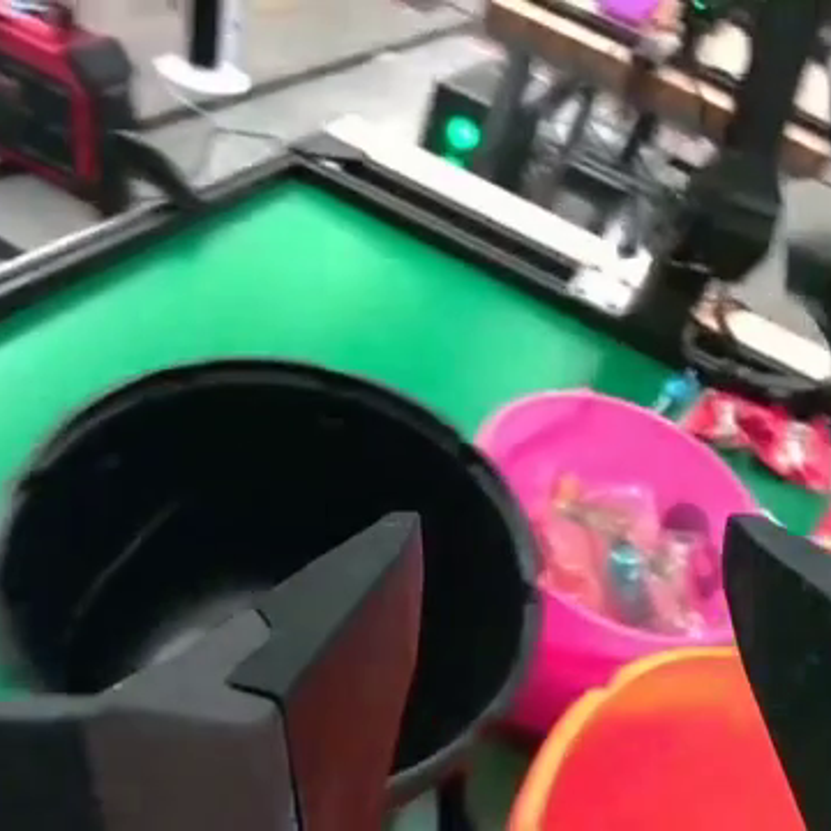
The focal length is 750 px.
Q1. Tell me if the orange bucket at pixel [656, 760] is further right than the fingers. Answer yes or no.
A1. yes

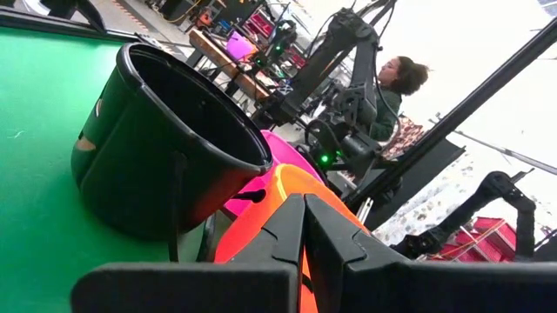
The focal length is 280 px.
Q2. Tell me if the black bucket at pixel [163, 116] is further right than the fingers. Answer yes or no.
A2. no

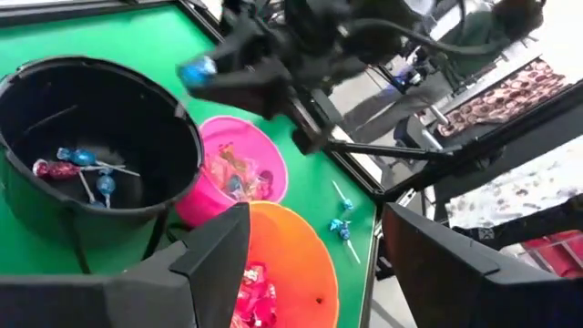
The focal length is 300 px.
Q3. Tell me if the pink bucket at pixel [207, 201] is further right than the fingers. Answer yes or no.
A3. no

